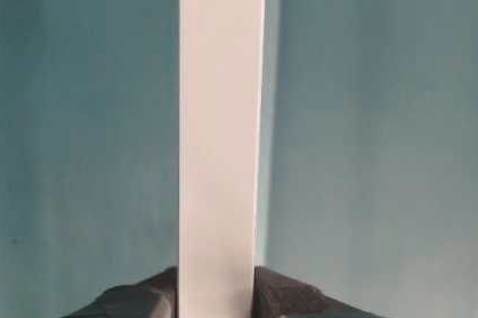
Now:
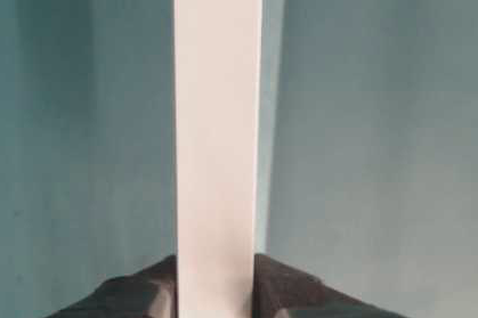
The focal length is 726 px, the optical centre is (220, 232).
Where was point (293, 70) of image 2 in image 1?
[291, 97]
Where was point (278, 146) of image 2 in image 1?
[281, 155]
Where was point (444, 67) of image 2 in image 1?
[402, 94]
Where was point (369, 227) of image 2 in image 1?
[352, 217]
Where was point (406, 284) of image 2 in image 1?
[383, 262]
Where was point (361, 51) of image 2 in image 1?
[340, 83]
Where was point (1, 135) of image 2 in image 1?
[73, 150]
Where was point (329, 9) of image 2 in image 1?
[316, 53]
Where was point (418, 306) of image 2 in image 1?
[393, 279]
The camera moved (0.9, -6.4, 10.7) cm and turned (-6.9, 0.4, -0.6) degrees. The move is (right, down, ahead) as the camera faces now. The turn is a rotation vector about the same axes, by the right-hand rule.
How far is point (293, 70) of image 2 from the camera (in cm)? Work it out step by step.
Match in image 1: (291, 97)
Lens distortion: small
Corrected for the turn = (291, 97) rotated by (6.9, -0.4, 0.6) degrees = (290, 5)
Shift in y = 5 − 70 = -65 px
Pixels from centre = 5 − 232 = -227 px
Depth = (focal length × move down − pixels from centre × move ahead) ÷ shift = (726 × (-6.4) − (-227) × 10.7) ÷ (-65) = (-4646.4 − (-2428.9)) ÷ (-65) = -2217.5 ÷ (-65) = 34.1 cm
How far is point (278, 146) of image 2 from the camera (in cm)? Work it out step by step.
Match in image 1: (281, 155)
Lens distortion: small
Corrected for the turn = (281, 155) rotated by (6.9, -0.4, 0.6) degrees = (278, 66)
Shift in y = 66 − 146 = -80 px
Pixels from centre = 66 − 232 = -166 px
Depth = (focal length × move down − pixels from centre × move ahead) ÷ shift = (726 × (-6.4) − (-166) × 10.7) ÷ (-80) = (-4646.4 − (-1776.2)) ÷ (-80) = -2870.2 ÷ (-80) = 35.9 cm
